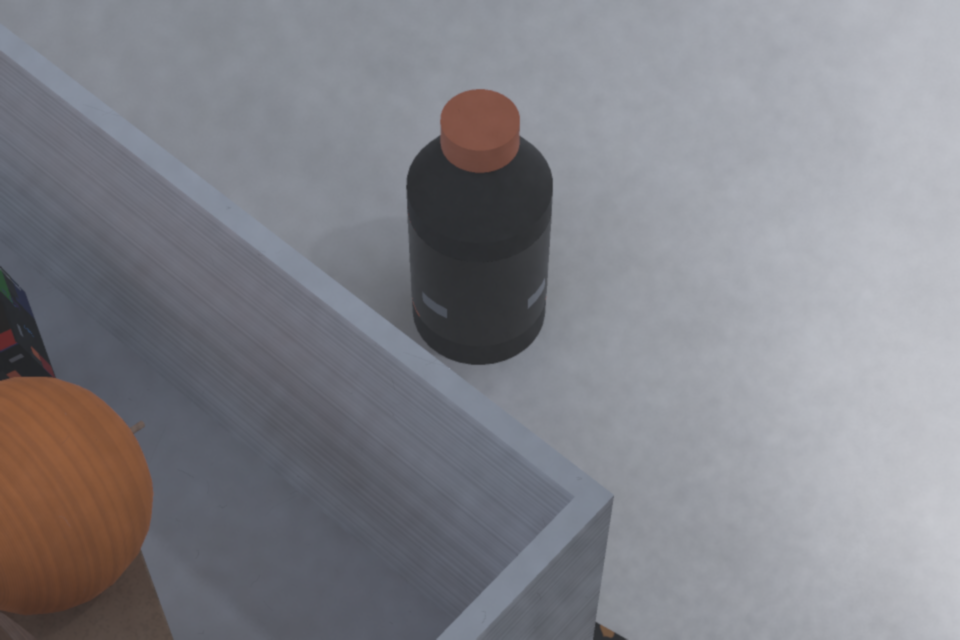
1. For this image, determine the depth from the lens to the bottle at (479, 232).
65.9 centimeters
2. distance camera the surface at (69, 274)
72.2 centimeters
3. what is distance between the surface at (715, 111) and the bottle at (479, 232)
20.1 centimeters
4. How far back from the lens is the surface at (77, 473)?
53.2 centimeters
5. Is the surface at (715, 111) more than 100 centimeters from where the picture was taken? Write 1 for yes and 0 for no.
0
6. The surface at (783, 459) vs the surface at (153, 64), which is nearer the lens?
the surface at (783, 459)
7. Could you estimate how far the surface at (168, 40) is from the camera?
83.6 centimeters
